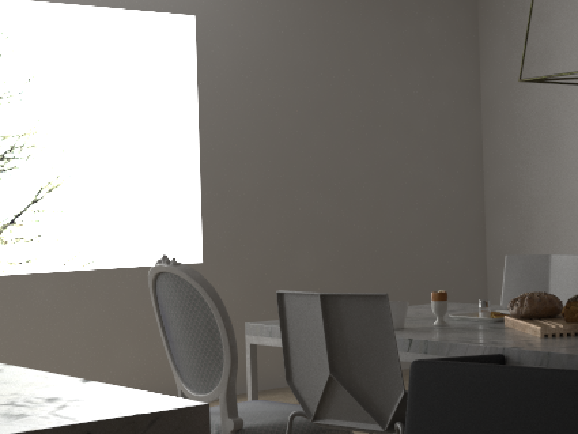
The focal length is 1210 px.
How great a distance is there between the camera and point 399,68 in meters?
6.98

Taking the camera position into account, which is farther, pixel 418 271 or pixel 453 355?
pixel 418 271

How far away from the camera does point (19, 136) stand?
240 inches

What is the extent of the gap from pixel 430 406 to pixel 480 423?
14 cm

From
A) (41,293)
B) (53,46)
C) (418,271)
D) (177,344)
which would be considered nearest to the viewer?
(177,344)

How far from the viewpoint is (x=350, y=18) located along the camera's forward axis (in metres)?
6.78

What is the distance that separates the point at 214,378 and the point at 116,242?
3251 millimetres

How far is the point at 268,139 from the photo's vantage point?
21.2 ft

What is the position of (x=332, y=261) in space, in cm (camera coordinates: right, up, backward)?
(24, -25, -668)

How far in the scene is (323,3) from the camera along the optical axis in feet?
21.9

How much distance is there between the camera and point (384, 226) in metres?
6.90

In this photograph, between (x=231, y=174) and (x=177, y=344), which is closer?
(x=177, y=344)

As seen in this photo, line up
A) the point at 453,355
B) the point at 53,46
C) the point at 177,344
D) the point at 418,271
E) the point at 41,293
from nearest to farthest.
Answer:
the point at 453,355, the point at 177,344, the point at 41,293, the point at 53,46, the point at 418,271

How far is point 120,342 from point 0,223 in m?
0.82

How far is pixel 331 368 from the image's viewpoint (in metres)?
2.90

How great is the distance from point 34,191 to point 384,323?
3666 mm

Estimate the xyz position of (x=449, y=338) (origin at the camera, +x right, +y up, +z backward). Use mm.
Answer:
(430, -324, -3211)

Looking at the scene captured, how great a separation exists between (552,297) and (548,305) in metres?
0.05

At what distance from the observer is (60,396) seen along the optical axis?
1.49m

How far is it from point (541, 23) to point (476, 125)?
2.54 feet

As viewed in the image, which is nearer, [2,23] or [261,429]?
[261,429]

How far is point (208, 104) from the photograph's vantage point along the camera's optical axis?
6245mm

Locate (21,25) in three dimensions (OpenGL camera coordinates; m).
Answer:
(-1.32, 0.95, -6.12)
